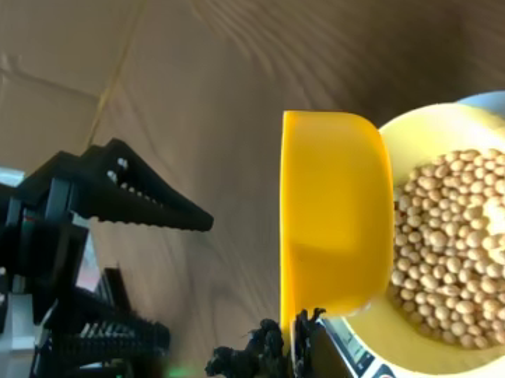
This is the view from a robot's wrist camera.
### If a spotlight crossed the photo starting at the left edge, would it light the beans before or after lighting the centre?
after

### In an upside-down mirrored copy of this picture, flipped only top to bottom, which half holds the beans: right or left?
right

